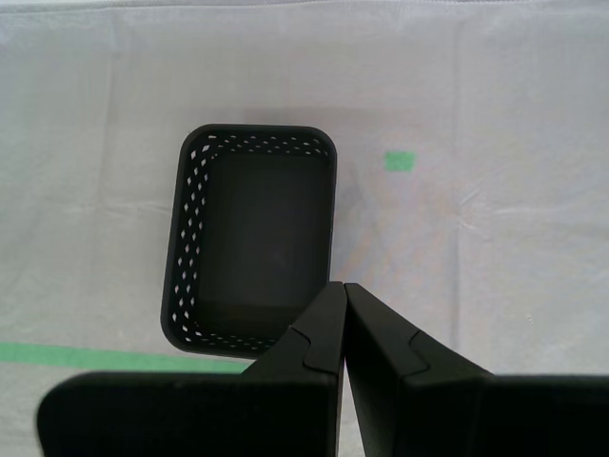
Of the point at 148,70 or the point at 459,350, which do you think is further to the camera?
the point at 148,70

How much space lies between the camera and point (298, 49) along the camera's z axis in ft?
1.255

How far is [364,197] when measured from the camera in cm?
35.8

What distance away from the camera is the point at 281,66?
382 millimetres

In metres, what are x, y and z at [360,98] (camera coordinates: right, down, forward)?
(0.049, -0.132, 0.370)

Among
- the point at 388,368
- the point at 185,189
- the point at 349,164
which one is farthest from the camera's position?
the point at 349,164

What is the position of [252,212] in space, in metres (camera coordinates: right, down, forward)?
(-0.058, -0.017, 0.366)

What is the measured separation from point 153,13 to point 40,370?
394 millimetres

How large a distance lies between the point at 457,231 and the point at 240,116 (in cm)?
24.4

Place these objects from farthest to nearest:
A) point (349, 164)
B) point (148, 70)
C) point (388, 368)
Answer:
point (148, 70) > point (349, 164) > point (388, 368)

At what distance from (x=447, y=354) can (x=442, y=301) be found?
0.294m

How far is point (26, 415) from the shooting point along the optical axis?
36.4cm

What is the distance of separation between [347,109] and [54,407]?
36.7 cm

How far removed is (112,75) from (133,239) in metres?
0.184

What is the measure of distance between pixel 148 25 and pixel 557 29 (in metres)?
0.422

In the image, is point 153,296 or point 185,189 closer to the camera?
point 185,189

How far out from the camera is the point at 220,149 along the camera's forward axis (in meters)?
0.360

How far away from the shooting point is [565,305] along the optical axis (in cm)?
32.7

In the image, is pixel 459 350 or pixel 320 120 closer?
pixel 459 350

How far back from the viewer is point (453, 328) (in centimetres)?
33.4

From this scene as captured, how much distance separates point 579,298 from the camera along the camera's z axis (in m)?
0.327

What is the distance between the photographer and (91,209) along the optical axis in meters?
0.384

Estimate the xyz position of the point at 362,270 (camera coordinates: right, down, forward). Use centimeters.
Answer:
(4.8, 3.8, 34.9)
